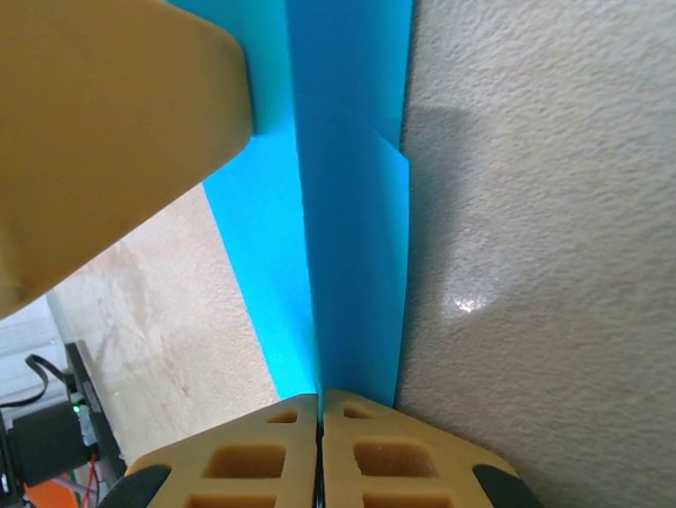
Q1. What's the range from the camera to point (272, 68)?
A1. 7.4 centimeters

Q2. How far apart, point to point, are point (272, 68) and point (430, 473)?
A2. 6.6 centimeters

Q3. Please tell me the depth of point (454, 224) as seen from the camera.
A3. 6.7 centimeters

